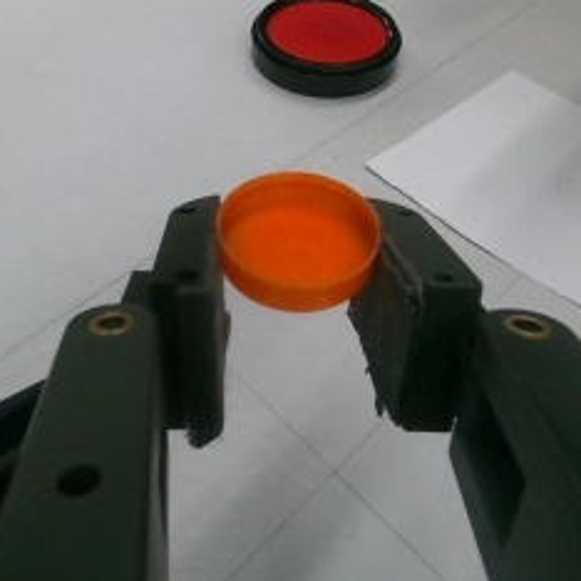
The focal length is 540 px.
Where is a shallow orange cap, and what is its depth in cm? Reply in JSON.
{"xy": [299, 242], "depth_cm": 8.5}
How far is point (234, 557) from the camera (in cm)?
13.4
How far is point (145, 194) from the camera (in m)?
0.20
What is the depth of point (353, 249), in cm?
8.5
